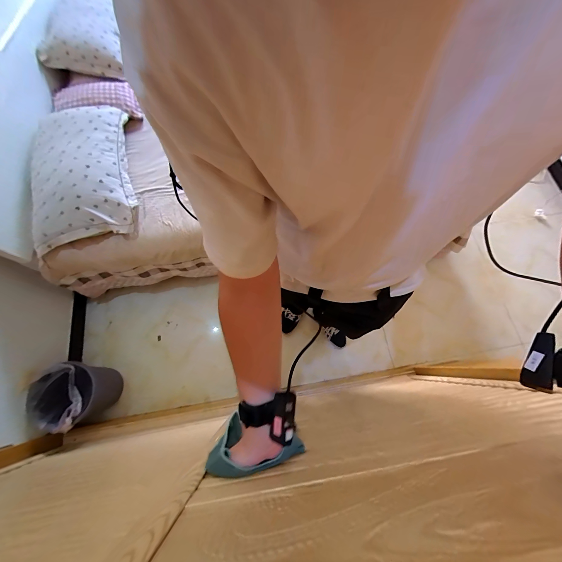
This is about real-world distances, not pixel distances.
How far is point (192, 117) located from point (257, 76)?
0.062m

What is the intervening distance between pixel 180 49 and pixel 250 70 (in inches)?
2.06

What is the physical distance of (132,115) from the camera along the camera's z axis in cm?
123.8

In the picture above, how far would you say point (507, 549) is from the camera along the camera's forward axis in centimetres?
19.9

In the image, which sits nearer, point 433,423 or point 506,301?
point 433,423

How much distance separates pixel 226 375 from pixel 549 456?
122.9 cm

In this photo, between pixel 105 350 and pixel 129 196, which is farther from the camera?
pixel 105 350

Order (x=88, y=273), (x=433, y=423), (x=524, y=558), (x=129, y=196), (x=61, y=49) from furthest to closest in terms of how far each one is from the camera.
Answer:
(x=61, y=49), (x=88, y=273), (x=129, y=196), (x=433, y=423), (x=524, y=558)

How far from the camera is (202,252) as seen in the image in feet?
3.855

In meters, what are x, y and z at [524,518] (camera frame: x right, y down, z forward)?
(0.221, 0.215, 0.226)

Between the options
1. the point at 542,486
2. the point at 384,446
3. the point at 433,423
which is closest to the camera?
the point at 542,486

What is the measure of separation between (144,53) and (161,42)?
19mm

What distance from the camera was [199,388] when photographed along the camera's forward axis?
4.255 feet

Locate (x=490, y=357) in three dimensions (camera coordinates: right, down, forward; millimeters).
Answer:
(1106, 402, 1320)

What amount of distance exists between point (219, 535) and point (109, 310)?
143.5 cm

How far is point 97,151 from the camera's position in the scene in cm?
103.7

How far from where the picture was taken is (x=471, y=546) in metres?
0.210

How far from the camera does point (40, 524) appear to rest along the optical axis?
76.8cm

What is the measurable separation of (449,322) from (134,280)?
1726 mm

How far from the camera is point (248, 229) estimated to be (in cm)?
29.1

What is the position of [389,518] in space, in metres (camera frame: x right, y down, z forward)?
(0.113, 0.247, 0.260)

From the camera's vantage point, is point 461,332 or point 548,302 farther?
point 548,302

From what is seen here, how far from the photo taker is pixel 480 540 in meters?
0.214
